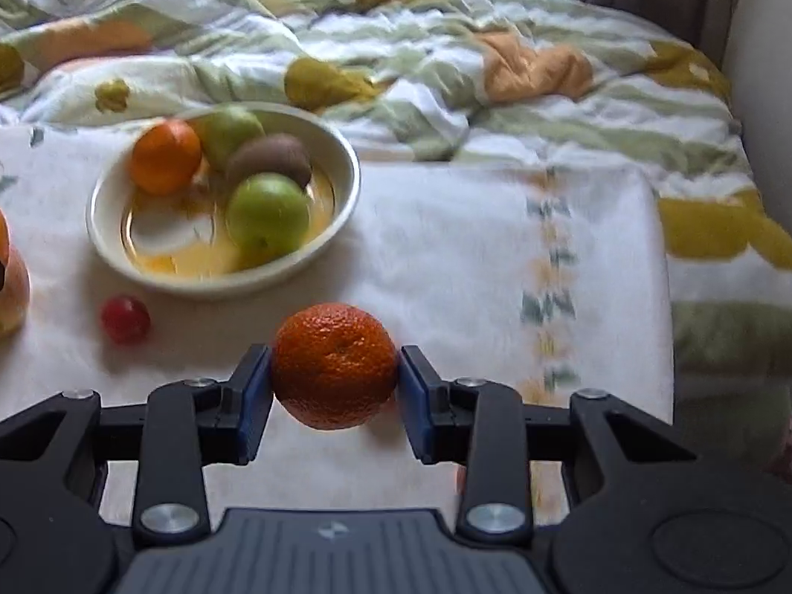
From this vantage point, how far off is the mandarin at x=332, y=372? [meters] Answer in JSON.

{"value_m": 0.123}

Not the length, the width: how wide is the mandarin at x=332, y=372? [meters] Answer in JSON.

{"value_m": 0.030}

